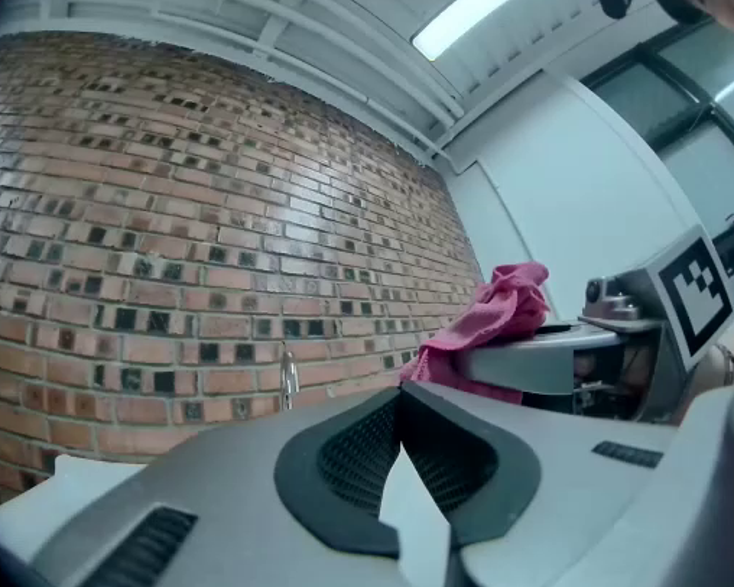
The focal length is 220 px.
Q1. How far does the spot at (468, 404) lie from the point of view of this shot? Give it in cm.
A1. Maybe 7.9 cm.

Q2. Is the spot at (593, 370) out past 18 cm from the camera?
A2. no

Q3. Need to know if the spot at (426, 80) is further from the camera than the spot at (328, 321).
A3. yes

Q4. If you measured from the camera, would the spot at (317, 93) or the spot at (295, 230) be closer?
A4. The spot at (295, 230) is nearer.

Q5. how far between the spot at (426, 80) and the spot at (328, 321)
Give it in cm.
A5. Roughly 174.5 cm in a straight line.

